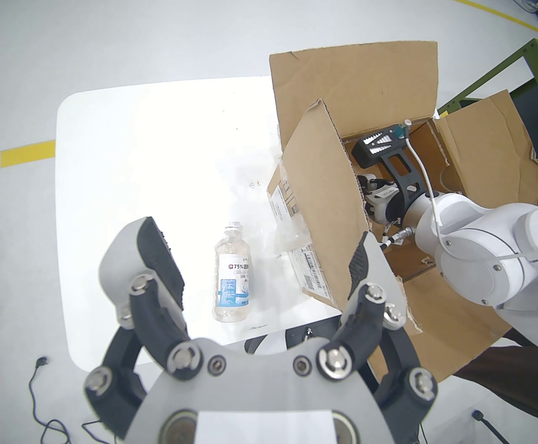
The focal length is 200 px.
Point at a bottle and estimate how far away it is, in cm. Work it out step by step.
Position in the image: (232, 252)
Edge pixels: (231, 222), (231, 321)
Size in pixels = 321 − 222 = 99 px
True size ≈ 18.9 cm
Depth = focal length × true size / size in pixels = 200 × 18.9 / 99 = 38.2 cm
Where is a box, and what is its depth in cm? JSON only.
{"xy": [333, 96], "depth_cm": 25.8}
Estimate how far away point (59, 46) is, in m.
1.05
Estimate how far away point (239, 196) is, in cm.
44.1
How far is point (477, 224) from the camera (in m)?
0.18
